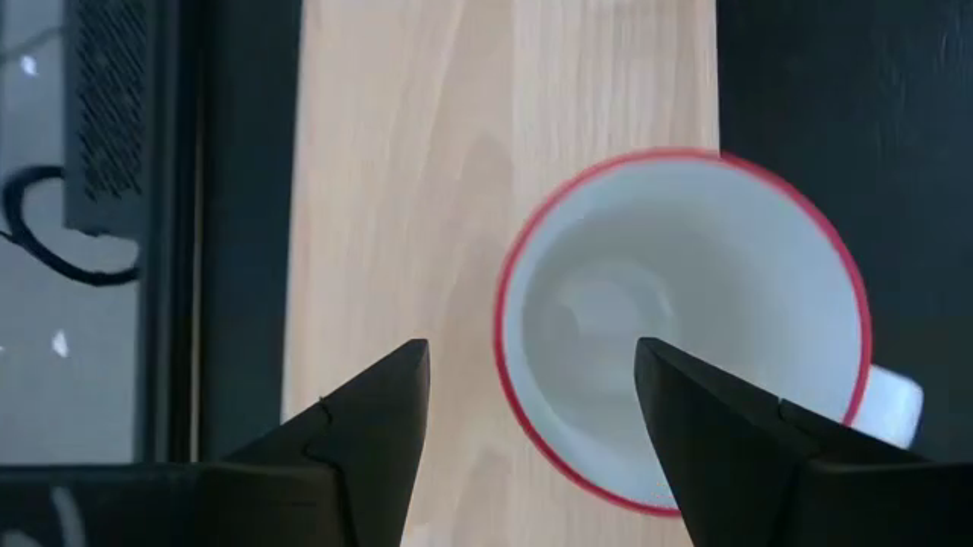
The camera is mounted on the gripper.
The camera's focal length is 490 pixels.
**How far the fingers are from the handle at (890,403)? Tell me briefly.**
Approximately 0.219 meters.

